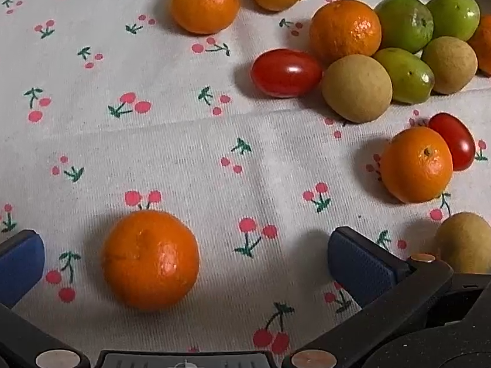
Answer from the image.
Suppose someone pokes the mandarin at (148, 253) so it slides left in the picture; does it go toward the centre or away from the centre of the frame? Format: JSON
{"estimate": "away from the centre"}
Would a small pan to the left move the mandarin at (148, 253) closer to the edge of the picture? Format: JSON
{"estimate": "no"}
